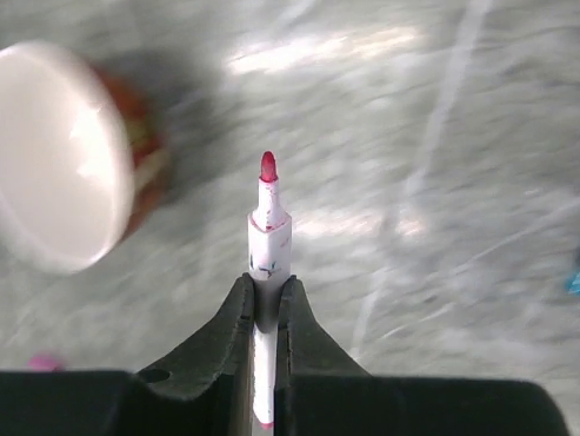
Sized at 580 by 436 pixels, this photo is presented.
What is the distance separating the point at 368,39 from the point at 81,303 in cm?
29.1

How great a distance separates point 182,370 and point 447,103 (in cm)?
17.6

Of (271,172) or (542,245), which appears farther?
(542,245)

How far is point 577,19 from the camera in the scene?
179 mm

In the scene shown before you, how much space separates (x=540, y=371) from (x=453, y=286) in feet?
0.192

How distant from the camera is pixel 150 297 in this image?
0.327 m

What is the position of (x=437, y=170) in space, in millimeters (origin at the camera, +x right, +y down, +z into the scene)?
(69, -22, 218)

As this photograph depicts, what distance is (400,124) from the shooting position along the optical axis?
0.717 ft

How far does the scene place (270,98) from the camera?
243mm

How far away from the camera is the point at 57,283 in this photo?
368 mm

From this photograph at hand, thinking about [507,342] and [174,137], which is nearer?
[507,342]

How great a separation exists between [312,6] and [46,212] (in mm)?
192

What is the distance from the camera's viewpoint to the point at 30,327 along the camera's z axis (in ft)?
1.327

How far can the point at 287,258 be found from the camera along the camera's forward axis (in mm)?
133

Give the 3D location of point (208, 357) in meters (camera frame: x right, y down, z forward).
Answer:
(-0.015, 0.025, 0.083)

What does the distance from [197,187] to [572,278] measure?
0.203 metres

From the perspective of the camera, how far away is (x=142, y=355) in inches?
13.74

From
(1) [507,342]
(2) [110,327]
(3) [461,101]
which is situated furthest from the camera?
(2) [110,327]

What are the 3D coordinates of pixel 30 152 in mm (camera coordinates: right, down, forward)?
(-156, -39, 275)

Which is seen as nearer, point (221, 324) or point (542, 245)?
point (221, 324)

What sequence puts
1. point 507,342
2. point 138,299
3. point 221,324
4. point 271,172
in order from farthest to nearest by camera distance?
point 138,299 > point 507,342 > point 271,172 > point 221,324

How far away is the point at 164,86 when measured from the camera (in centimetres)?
26.9

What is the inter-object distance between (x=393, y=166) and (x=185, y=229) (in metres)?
0.139
